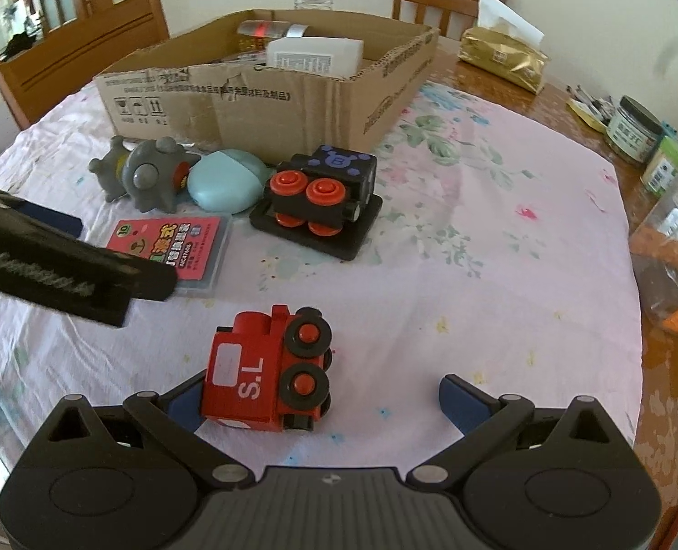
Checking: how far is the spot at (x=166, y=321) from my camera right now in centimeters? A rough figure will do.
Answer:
16
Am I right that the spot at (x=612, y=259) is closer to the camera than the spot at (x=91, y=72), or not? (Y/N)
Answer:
Y
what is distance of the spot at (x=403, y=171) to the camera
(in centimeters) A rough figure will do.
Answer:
24
